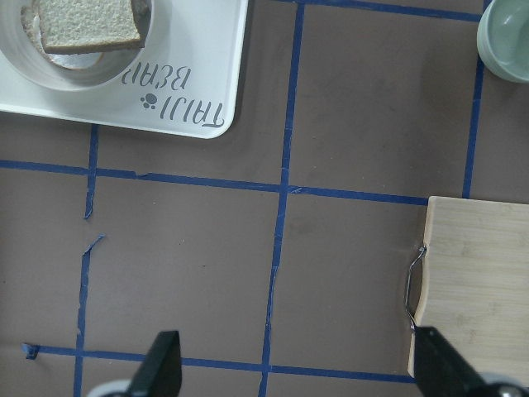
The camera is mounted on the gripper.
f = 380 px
The approach-axis offset between the TCP and the bread at (86, 21) is 30.0 centimetres.
The sideways correction needed to align the end effector with the bread at (86, 21) is 21.7 centimetres to the left.
In the tool frame, the bread at (86, 21)'s up/down displacement from the approach line is 22.7 centimetres up.
